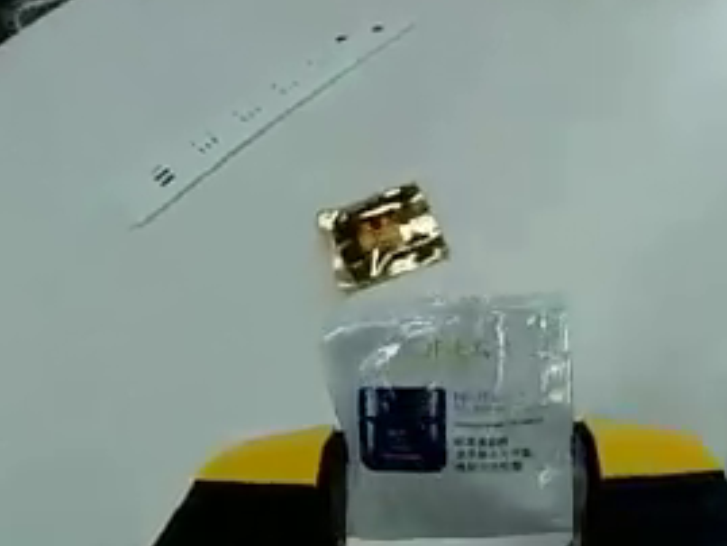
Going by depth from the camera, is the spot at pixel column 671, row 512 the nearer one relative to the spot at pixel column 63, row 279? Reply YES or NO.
YES.

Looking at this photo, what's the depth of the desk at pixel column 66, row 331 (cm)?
Close to 33.5 cm.

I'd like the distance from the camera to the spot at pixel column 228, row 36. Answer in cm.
The camera is 53.1 cm from the spot at pixel column 228, row 36.

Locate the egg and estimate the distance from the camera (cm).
I don't see any egg in this image.

